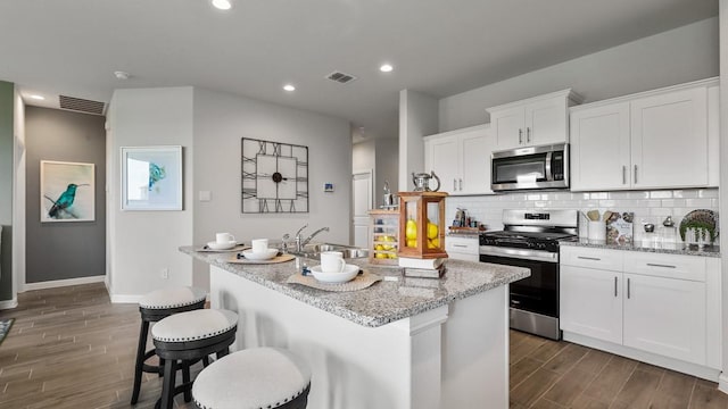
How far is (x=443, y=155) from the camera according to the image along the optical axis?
4277 mm

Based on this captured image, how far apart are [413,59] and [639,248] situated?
8.42ft

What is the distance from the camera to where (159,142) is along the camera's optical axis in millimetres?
4230

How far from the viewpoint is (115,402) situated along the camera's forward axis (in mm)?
2092

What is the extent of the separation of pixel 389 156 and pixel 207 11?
561cm

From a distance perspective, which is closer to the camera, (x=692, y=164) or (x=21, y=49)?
(x=692, y=164)

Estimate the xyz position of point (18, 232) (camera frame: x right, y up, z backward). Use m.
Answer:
(-4.28, -0.35, -4.21)

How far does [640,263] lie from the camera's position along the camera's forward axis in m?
2.58

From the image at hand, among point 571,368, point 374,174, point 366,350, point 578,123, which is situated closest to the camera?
point 366,350

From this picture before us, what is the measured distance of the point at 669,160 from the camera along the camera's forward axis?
2660 mm

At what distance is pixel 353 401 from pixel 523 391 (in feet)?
4.78

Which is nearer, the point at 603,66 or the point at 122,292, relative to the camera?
the point at 603,66

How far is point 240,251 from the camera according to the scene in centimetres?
220

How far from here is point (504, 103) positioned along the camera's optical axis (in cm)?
394

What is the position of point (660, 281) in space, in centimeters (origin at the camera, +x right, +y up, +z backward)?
(218, -56, -250)

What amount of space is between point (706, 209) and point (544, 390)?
1.98 metres

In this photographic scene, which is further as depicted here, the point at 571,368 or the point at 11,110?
the point at 11,110

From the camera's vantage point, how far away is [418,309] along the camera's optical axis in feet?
3.26

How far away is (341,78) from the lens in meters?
3.98

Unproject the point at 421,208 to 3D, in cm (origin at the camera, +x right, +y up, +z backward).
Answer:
(23, -2, -134)

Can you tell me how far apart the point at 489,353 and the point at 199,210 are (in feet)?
12.6

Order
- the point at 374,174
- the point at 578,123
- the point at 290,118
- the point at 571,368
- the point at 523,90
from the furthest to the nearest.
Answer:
the point at 374,174 → the point at 290,118 → the point at 523,90 → the point at 578,123 → the point at 571,368

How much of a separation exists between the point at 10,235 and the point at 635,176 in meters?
6.56
